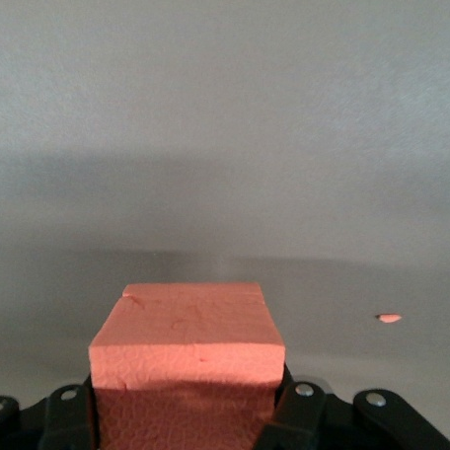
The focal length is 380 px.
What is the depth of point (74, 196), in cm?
25.3
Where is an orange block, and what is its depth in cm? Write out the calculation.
Pixel: (187, 356)
Endpoints: (91, 366), (282, 366)
Span in the image = 282 − 91 = 191 px
Physical span ≈ 6.1 cm
Distance = focal length × physical span / span in the image = 380 × 6.1 / 191 = 12.1 cm
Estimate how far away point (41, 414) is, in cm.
11.0
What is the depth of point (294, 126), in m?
0.231
